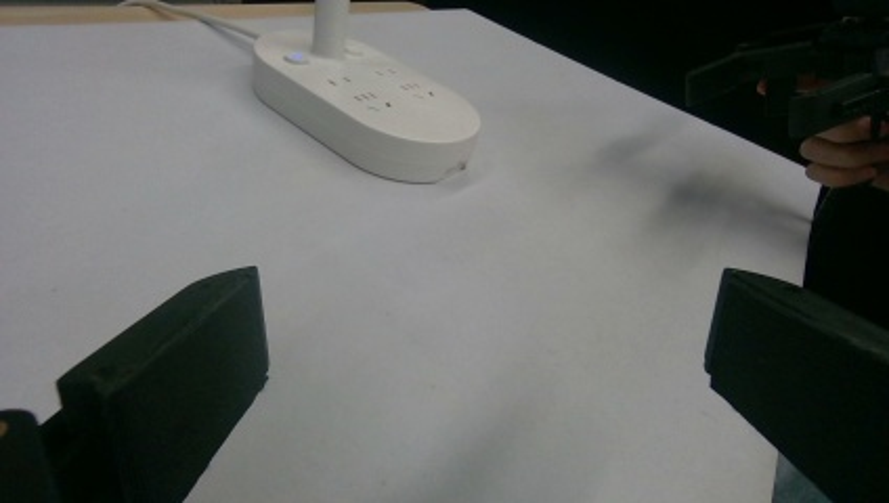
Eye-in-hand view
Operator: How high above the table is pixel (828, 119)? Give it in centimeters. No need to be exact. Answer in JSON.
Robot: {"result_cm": 10}
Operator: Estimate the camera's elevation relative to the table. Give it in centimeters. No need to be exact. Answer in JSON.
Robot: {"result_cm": 16}
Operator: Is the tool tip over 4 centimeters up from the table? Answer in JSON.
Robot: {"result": true}
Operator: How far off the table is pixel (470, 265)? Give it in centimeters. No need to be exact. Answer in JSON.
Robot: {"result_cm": 0}
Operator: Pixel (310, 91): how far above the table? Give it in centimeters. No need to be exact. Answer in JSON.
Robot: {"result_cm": 3}
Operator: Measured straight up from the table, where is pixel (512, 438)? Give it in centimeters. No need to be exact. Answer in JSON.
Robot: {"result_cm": 0}
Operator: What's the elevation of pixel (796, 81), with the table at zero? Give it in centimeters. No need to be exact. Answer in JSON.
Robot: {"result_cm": 10}
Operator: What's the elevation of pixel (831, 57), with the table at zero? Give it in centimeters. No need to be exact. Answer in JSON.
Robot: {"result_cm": 12}
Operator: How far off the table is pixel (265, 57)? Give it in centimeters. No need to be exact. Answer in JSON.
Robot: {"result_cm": 3}
